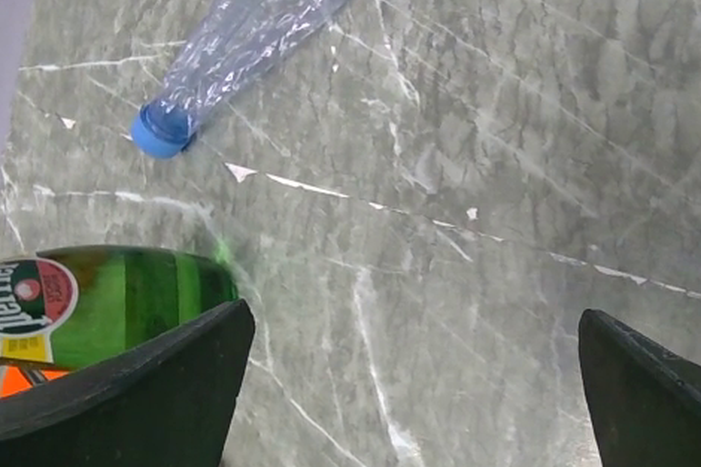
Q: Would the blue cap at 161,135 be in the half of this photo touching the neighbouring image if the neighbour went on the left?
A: Yes
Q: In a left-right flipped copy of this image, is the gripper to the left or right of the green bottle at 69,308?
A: Left
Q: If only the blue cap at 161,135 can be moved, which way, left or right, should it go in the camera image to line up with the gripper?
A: Right
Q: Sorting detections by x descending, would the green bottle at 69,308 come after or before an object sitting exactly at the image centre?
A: After
